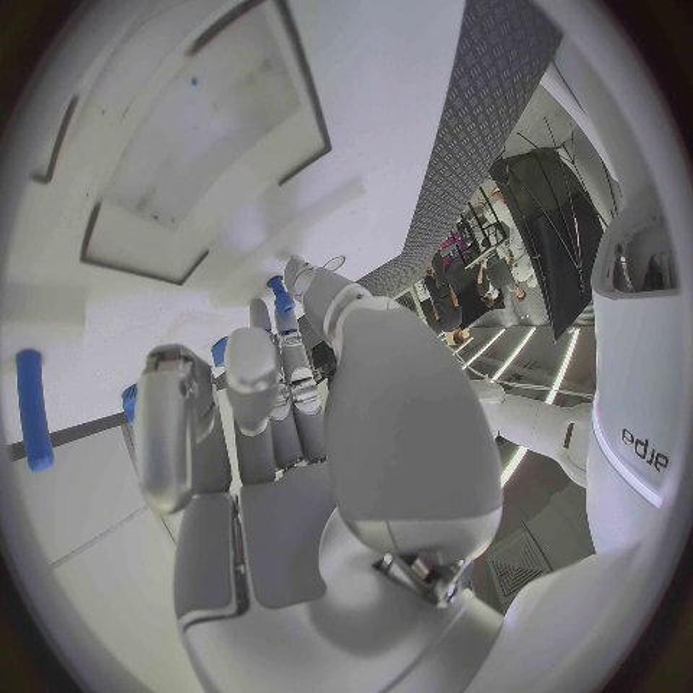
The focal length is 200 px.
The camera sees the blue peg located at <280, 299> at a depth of 4.9 inches.
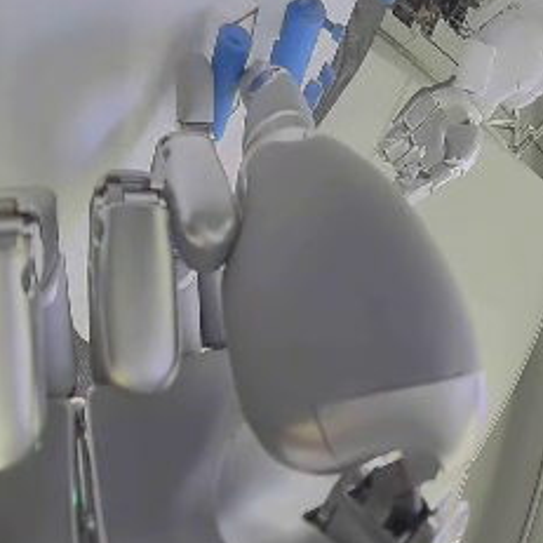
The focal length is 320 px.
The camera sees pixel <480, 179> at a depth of 39.8 inches.
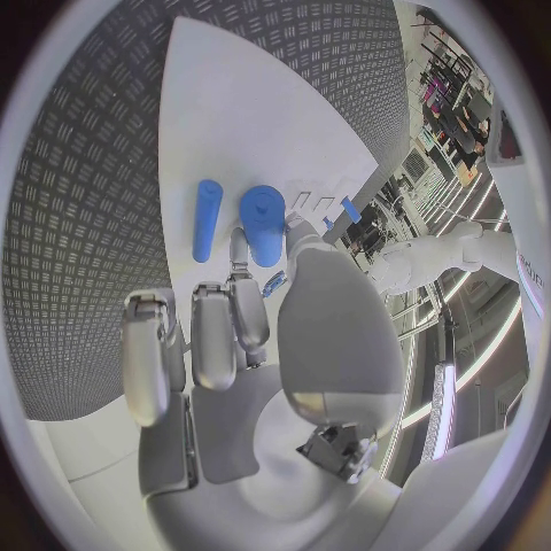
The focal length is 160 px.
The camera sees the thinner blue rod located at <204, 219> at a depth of 3.3 inches.
